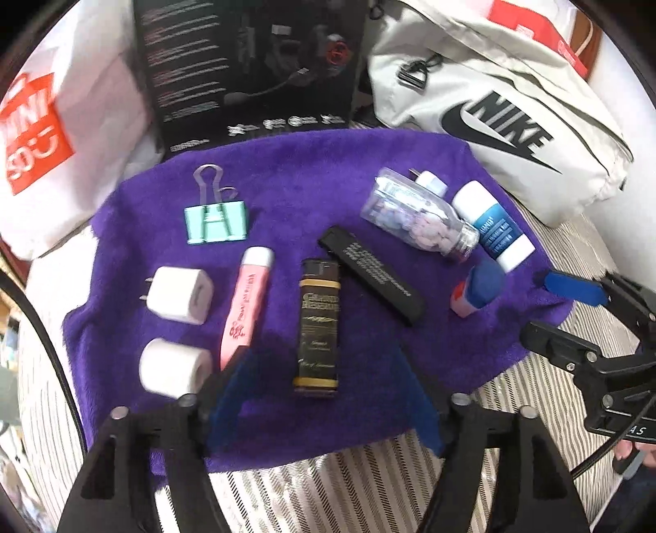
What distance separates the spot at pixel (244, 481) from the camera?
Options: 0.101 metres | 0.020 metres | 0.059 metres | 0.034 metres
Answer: 0.101 metres
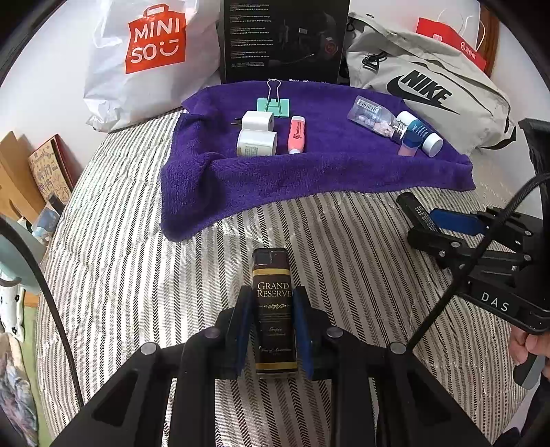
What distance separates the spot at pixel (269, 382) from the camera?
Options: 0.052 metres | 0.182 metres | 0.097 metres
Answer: 0.097 metres
